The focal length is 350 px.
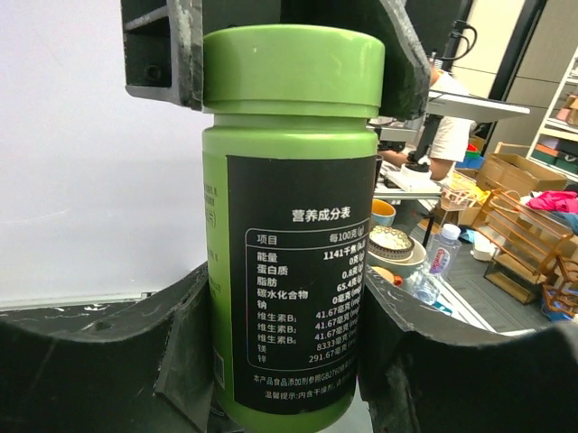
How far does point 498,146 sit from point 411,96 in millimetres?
4531

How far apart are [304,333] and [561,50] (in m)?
4.922

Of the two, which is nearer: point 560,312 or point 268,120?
point 268,120

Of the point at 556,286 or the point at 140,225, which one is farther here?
the point at 556,286

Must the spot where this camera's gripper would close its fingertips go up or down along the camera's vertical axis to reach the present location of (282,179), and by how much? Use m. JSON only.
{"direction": "up", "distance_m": 0.029}

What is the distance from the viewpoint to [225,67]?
8.2 cm

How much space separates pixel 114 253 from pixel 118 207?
0.096m

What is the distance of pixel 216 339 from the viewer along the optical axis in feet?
0.351

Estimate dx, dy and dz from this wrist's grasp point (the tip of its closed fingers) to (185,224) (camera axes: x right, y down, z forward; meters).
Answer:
(-0.205, -0.011, 0.547)

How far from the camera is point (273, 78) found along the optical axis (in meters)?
0.078

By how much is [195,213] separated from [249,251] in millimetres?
628

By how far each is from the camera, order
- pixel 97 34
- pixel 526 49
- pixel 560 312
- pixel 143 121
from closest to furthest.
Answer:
pixel 97 34 → pixel 143 121 → pixel 560 312 → pixel 526 49

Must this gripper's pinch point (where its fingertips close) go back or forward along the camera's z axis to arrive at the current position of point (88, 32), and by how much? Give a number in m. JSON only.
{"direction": "forward", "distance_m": 0.353}

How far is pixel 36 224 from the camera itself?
608mm

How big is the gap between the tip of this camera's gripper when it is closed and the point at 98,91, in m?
0.539

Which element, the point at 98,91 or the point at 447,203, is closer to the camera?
the point at 98,91

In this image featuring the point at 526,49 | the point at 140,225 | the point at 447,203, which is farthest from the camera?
the point at 526,49

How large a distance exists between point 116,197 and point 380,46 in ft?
2.089

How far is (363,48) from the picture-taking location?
0.270 feet

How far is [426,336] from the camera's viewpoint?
0.067 m

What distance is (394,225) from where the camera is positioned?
1.289 m

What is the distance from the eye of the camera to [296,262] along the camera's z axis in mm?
90

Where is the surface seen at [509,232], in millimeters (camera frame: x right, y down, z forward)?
(1634, 93, 2598)

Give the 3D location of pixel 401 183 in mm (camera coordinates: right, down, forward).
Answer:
(410, -134, 1297)

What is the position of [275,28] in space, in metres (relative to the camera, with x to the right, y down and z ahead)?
(-0.003, -0.042, 0.076)

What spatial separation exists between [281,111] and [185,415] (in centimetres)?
8.2

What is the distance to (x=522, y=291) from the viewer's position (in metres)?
2.441
